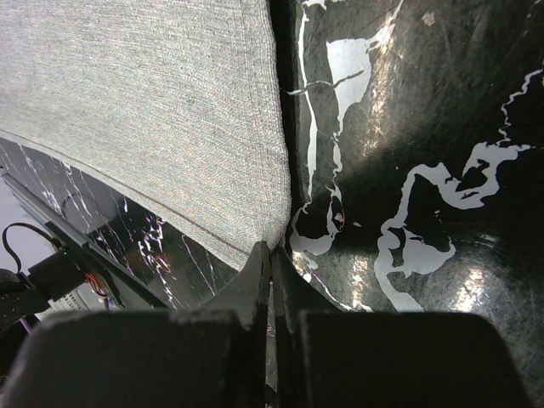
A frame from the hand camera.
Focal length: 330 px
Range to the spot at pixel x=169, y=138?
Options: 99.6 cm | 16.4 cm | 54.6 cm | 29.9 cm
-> 16.4 cm
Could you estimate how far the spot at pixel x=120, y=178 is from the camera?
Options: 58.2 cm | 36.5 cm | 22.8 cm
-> 22.8 cm
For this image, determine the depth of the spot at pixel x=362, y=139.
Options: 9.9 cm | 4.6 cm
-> 9.9 cm
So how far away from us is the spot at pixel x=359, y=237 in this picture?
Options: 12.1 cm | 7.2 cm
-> 12.1 cm
